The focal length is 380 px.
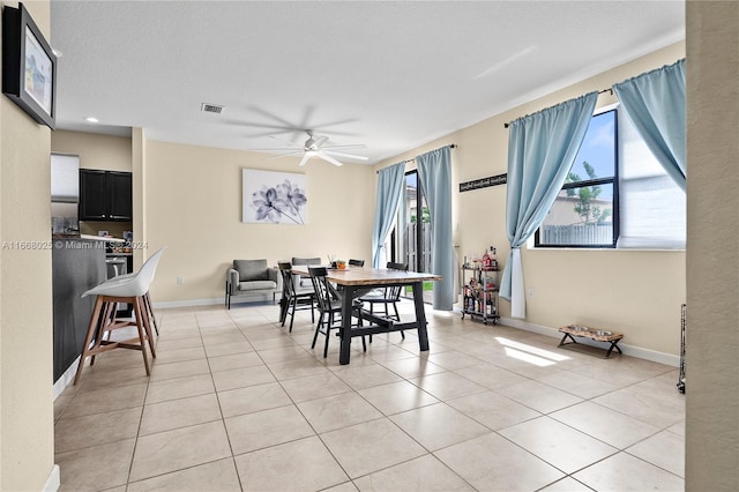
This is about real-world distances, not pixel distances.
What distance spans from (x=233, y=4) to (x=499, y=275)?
4.05 m

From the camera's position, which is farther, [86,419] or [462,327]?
[462,327]

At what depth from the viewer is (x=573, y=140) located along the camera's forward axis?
12.7 ft

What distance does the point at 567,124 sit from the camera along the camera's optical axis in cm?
396

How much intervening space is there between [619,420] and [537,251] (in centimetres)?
245

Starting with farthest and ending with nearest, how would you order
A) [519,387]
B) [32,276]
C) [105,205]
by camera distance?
[105,205] → [519,387] → [32,276]

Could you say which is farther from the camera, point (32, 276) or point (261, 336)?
point (261, 336)

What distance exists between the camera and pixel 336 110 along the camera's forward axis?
15.8ft

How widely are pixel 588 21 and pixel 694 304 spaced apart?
2968 mm

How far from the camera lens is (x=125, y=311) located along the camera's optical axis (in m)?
5.36

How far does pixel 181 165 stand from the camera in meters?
6.45

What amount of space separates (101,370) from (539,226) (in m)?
4.65

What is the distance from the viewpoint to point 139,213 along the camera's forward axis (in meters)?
5.62

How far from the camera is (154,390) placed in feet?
8.85

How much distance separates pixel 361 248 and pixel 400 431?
19.7 ft

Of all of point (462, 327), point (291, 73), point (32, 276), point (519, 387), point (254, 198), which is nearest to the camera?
point (32, 276)

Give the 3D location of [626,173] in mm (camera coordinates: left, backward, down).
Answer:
(-2501, -3686, -703)

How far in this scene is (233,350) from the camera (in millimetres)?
3721

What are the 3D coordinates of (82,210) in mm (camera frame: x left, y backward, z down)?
(4181, -5516, -513)

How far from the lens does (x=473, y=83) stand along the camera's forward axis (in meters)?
4.04

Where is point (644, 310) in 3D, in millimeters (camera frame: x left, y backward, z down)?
(-2474, -3400, 576)

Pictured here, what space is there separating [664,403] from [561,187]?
7.77 feet
